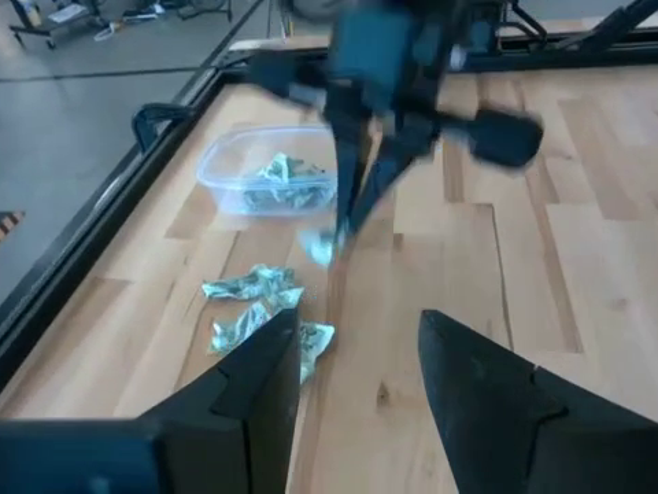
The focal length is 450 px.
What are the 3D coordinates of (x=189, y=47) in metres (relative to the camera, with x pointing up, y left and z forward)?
(1.467, 1.025, 3.243)

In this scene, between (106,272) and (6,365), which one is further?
(106,272)

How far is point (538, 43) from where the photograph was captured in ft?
1.937

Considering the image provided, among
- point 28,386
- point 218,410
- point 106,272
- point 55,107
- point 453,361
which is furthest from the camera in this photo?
point 55,107

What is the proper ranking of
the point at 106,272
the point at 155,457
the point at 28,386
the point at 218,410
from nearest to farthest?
the point at 155,457
the point at 218,410
the point at 28,386
the point at 106,272

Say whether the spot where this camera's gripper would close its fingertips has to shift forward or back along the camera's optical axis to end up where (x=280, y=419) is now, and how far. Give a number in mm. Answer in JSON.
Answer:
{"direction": "back", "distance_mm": 31}

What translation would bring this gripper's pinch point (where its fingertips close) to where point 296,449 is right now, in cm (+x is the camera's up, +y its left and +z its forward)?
(-10.2, 2.8, 15.5)

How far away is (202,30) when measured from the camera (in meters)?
3.456

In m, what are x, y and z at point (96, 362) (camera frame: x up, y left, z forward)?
(-0.087, 0.174, 0.326)

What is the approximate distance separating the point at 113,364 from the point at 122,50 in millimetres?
3705

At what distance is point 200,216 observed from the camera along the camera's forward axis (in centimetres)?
43.9

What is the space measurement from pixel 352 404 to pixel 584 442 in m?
0.244

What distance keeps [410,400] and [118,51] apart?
3846mm

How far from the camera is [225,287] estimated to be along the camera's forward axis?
1.171 feet

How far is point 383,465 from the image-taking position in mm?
252

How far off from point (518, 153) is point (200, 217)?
0.302 meters

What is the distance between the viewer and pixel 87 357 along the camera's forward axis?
33.0cm

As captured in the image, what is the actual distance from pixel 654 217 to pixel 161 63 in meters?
3.326

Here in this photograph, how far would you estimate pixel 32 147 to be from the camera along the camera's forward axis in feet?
7.953

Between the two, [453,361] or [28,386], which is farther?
[28,386]

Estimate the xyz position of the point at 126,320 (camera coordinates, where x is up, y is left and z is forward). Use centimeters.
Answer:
(-5.9, 16.3, 35.3)

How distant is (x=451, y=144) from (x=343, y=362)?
0.283 metres

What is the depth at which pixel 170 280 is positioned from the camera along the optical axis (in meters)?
0.380

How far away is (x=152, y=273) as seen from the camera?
0.388 m

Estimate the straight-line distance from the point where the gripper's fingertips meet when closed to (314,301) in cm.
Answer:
23.7

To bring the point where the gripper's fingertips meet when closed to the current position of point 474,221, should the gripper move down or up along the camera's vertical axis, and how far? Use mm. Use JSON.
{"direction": "up", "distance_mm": 42}

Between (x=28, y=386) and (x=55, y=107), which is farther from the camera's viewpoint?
(x=55, y=107)
